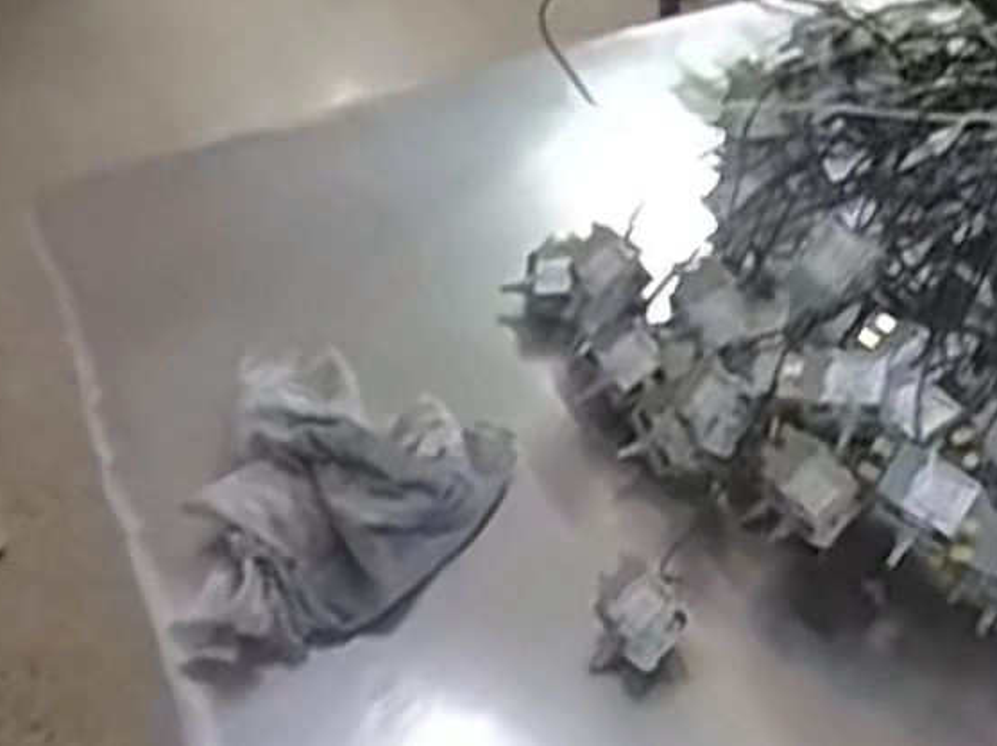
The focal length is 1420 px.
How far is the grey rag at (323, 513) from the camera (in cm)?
75.8
